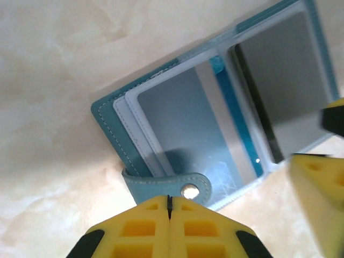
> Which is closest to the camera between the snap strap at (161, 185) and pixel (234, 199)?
snap strap at (161, 185)
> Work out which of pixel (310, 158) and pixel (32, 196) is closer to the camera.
pixel (310, 158)
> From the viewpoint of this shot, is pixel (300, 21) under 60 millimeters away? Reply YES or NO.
NO.
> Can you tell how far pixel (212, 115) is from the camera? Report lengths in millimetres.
127
